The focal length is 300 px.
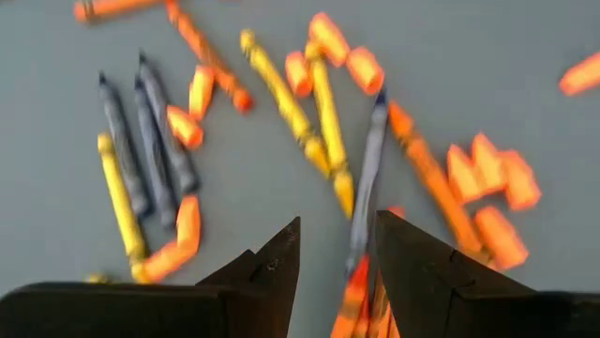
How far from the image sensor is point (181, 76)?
0.177m

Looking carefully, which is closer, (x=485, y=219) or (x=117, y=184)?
(x=485, y=219)

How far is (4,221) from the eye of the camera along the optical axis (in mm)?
175

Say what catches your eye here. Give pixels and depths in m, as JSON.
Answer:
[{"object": "dark blue crayon", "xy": [367, 178], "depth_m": 0.147}, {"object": "orange crayon", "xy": [352, 299], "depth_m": 0.130}]

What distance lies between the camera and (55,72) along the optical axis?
0.191m

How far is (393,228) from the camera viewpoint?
89 mm

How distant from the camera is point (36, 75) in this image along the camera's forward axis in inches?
7.58

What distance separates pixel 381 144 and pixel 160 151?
4.63 inches

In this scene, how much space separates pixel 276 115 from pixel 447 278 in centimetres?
12.2

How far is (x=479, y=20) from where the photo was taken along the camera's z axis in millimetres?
157

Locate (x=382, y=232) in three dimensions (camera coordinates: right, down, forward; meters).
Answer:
(0.025, 0.019, 0.095)

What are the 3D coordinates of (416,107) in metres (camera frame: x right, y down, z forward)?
(0.058, -0.033, 0.153)

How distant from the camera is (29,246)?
170mm

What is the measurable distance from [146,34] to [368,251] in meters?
0.182

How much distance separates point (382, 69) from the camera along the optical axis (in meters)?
0.160

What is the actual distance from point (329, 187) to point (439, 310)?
9.2 centimetres

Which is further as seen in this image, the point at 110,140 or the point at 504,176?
the point at 110,140
